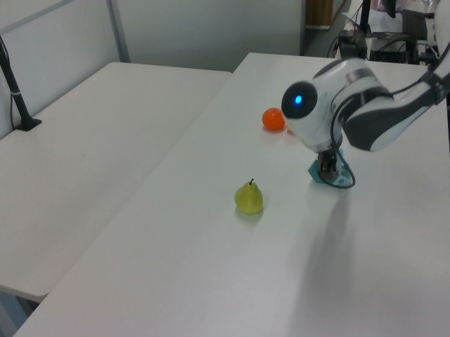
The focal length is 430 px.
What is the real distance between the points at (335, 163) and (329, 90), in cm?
27.6
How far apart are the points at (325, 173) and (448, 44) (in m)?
0.370
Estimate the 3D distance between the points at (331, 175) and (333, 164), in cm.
3.1
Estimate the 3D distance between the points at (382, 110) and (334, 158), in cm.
26.9
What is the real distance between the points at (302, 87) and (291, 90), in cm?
2.2
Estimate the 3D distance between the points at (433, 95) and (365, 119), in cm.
11.6
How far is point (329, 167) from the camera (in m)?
0.951
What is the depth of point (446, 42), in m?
0.716
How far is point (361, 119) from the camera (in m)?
0.730
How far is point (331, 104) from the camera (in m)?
0.787
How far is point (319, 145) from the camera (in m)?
0.863
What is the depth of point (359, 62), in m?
0.775
